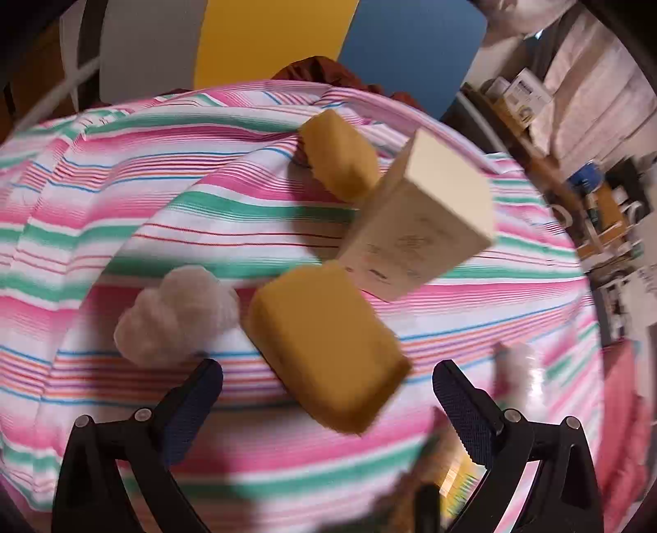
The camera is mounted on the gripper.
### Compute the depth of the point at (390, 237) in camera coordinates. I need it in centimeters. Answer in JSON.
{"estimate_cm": 11.3}

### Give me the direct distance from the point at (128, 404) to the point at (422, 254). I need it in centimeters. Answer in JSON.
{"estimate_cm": 18.0}

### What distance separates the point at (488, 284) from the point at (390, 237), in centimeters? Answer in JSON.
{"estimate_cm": 17.0}

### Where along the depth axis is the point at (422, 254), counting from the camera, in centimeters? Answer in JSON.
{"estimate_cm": 11.4}

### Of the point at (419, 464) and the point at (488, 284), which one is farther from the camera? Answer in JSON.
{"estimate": "point at (488, 284)"}

